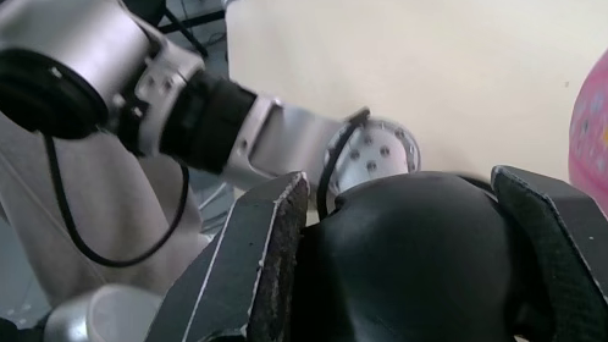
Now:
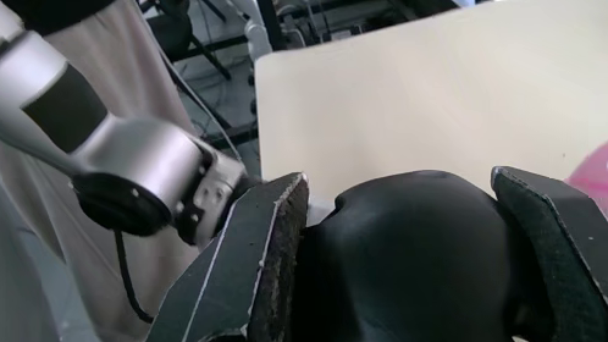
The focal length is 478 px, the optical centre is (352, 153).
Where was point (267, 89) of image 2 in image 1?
[238, 34]
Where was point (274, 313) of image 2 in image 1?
on the gripper
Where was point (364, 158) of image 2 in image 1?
[343, 93]
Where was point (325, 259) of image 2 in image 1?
on the gripper
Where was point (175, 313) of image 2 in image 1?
on the gripper
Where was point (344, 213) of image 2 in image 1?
on the gripper
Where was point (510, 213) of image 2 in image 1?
on the gripper
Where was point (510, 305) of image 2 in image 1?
on the gripper
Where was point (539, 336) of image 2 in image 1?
on the gripper
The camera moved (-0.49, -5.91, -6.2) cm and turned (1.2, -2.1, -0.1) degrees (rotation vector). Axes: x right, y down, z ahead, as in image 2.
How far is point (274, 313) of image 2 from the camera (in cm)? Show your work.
In image 1: it moves with the camera, so can't triangulate
Depth ≈ 6.8 cm
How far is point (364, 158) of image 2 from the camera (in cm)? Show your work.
In image 1: (343, 93)
Lens distortion: small
Without the rotation = (343, 93) rotated by (-1.2, 2.1, 0.1) degrees = (361, 103)
Disparity in y = 103 - 158 = -55 px
Pixels from centre = 103 - 153 = -50 px
Depth = (focal length × move down - pixels from centre × move ahead) / disparity = (478 × (-5.91) - (-50) × (-6.2)) / (-55) = (-2824.98 - 310) / (-55) = -3134.98 / (-55) = 57.0 cm
